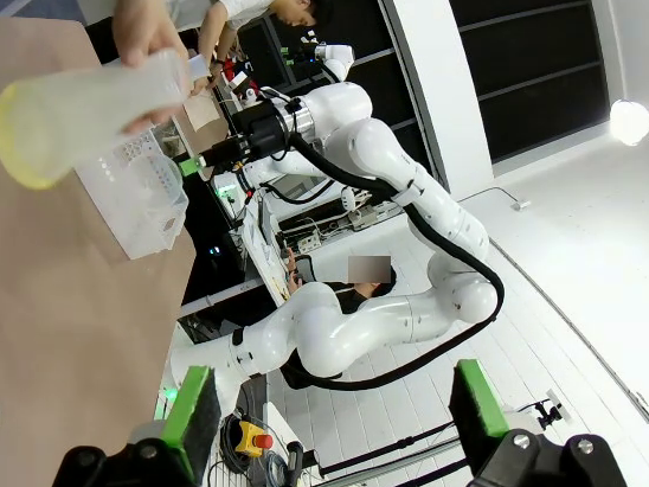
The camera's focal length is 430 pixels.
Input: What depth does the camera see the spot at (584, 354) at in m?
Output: 2.68 m.
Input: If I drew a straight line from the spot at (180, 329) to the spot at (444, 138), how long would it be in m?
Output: 4.46 m.
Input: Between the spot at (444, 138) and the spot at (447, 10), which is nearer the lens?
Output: The spot at (447, 10).
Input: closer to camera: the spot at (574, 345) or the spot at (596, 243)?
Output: The spot at (574, 345).
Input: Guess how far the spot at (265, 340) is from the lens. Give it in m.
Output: 0.88 m.
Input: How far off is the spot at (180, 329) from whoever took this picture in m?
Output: 0.98 m.
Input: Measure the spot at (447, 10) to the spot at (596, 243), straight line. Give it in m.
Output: 2.92 m.
